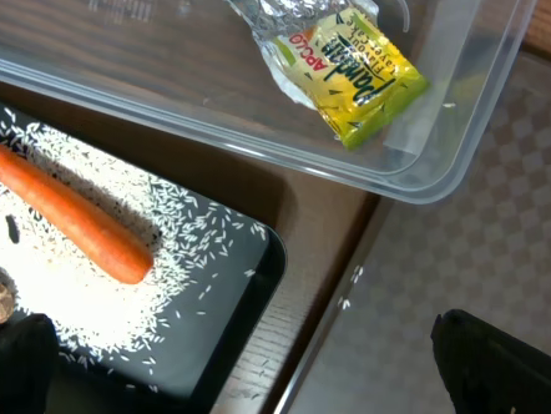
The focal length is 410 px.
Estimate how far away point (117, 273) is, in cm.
26.4
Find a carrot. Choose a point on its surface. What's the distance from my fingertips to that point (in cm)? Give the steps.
Where the fingertips would meet: at (242, 333), depth ≈ 9.5 cm
Carrot: at (106, 241), depth ≈ 26.1 cm
Ahead = object depth − fingertip depth = 26.1 − 9.5 = 16.6 cm
Right of the fingertips ≈ -8.9 cm
Down from the fingertips ≈ -0.1 cm
Straight-line distance = √(ahead² + right² + down²) = √(16.6² + (-8.9)² + (-0.1)²) = 18.8 cm
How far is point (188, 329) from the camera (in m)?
0.301
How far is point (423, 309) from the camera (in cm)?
29.1
